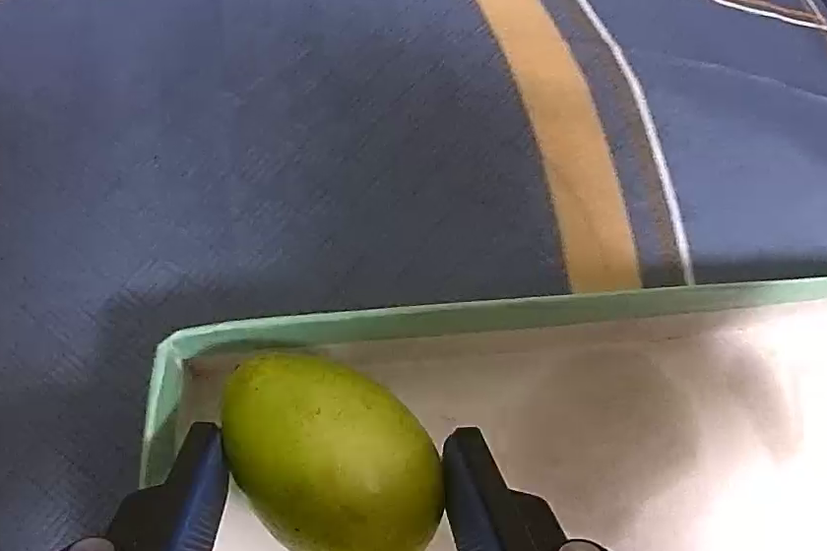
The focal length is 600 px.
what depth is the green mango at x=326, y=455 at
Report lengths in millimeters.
About 101 millimeters from the camera.
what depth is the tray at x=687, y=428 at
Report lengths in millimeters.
About 148 millimeters from the camera.
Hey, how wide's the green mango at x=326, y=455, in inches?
Maybe 1.9 inches.
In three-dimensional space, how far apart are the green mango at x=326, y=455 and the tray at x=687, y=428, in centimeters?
Around 11.5 centimeters.
